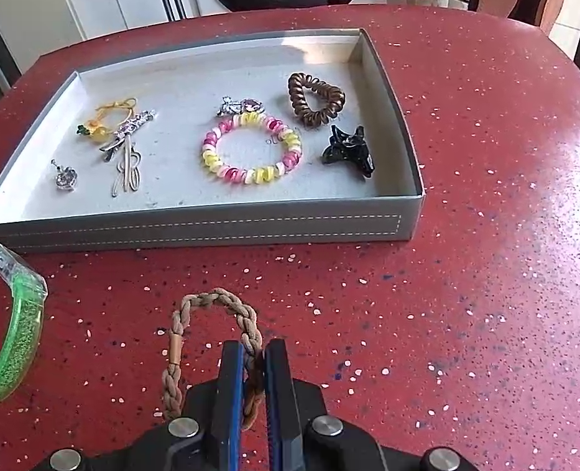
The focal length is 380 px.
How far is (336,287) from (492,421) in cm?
10.6

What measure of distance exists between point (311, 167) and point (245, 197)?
0.05 meters

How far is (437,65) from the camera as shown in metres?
0.32

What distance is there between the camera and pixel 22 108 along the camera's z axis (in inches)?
14.68

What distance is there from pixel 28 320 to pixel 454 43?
440 millimetres

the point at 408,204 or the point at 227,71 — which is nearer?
the point at 408,204

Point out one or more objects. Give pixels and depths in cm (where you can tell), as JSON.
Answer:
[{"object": "red speckled table", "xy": [541, 299], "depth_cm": 17.9}, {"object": "brown braided bracelet", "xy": [199, 311]}]

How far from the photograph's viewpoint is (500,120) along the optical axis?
27.1 cm

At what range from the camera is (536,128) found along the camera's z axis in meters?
0.26

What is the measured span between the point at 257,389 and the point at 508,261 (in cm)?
16.2

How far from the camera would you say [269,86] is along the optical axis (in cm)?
30.4

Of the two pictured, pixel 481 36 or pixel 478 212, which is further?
pixel 481 36

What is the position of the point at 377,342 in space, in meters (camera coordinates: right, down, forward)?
(0.043, 0.051, 0.176)

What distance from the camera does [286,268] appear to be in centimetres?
20.4

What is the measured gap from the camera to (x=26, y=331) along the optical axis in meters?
0.11

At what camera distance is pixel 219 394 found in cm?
8.4

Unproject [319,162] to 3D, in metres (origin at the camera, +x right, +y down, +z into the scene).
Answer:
(0.019, -0.047, 0.244)
